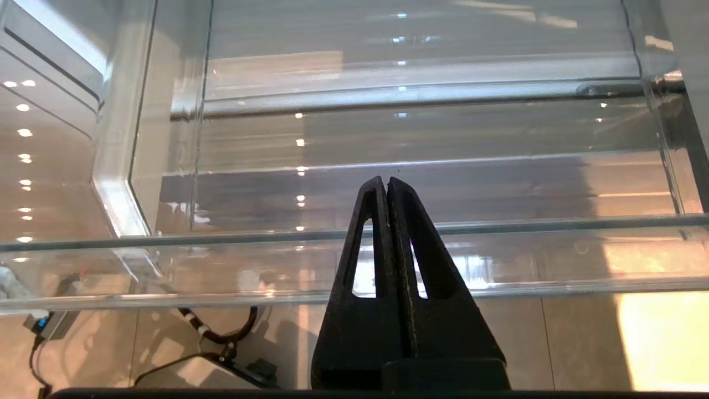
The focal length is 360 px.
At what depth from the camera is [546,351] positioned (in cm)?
97.9

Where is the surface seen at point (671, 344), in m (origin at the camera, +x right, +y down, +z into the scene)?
(0.861, 0.390, 0.960)

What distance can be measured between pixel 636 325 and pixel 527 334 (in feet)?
0.982

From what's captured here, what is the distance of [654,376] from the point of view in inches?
37.03

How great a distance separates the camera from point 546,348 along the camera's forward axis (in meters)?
0.981

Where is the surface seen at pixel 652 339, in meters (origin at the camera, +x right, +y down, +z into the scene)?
(0.817, 0.379, 0.967)

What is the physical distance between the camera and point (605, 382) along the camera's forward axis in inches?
36.89

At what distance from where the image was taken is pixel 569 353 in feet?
3.192

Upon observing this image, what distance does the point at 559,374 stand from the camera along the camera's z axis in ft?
3.155

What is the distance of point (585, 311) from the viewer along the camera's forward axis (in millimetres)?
1000

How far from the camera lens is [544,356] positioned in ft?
3.201

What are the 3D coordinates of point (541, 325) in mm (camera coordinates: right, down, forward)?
(528, 350, 1000)

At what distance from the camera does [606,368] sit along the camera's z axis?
95.4cm
